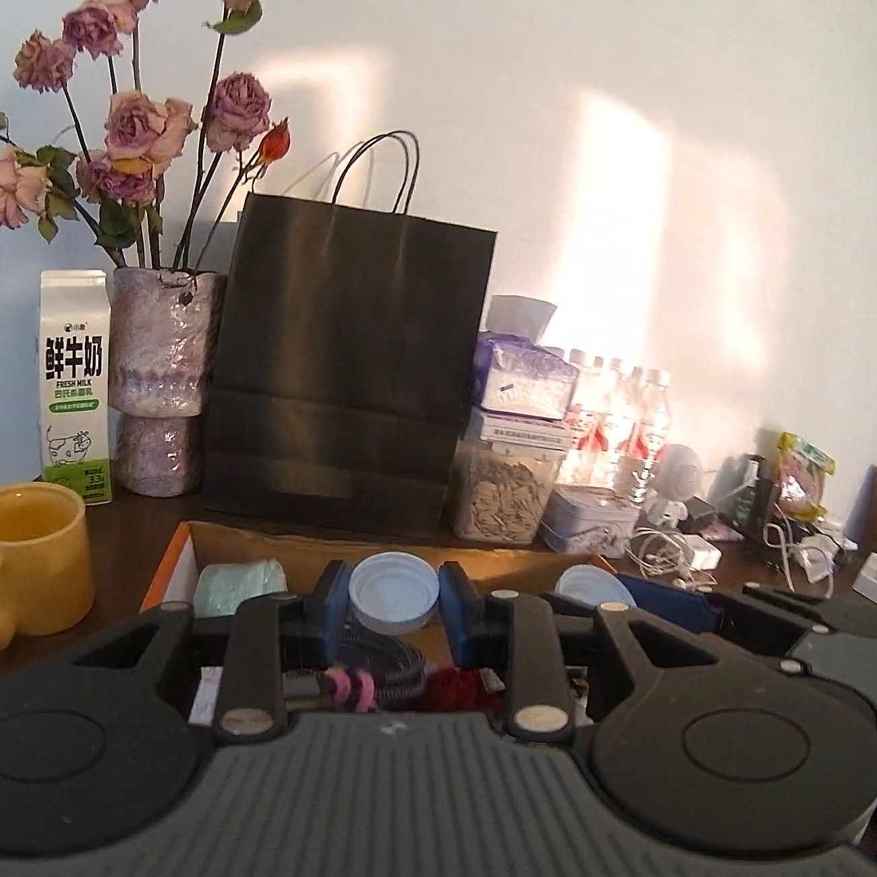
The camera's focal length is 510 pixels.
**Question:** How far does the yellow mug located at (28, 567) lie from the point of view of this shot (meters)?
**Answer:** 0.245 meters

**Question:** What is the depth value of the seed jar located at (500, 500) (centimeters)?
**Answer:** 52.9 centimeters

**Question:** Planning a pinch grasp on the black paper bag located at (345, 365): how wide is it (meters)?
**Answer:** 0.256 meters

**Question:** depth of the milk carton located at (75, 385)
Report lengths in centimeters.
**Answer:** 40.0 centimeters

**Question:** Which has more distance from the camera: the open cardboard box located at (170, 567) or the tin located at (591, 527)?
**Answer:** the tin

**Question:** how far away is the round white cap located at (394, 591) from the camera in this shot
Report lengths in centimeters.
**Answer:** 13.7 centimeters

